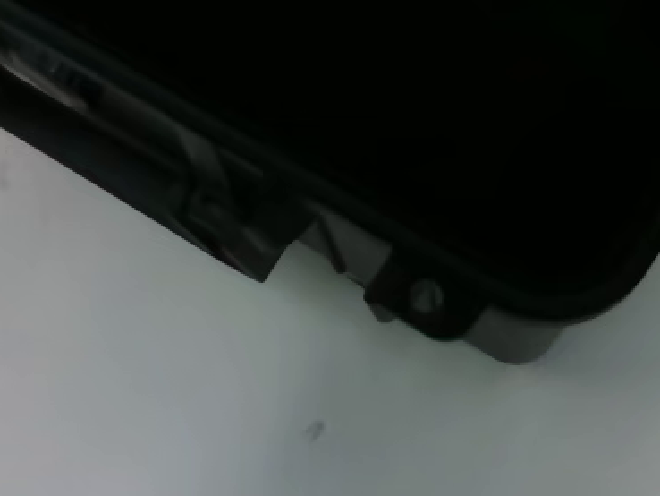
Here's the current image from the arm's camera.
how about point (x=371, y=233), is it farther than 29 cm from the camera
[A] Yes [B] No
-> B
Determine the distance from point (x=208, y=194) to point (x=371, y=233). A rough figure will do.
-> 5 cm
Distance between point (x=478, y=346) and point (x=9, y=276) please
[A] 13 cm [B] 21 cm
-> A
